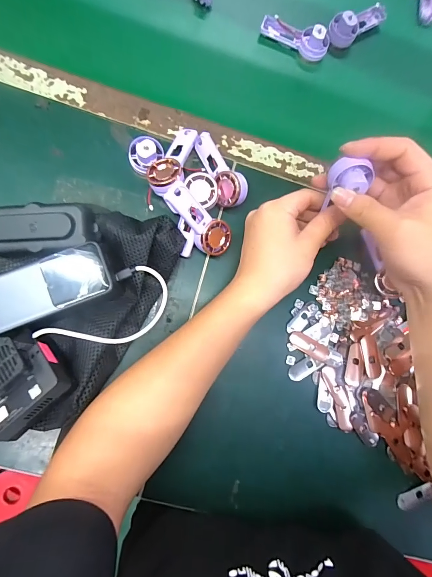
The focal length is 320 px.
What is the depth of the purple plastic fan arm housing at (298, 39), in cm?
42.2
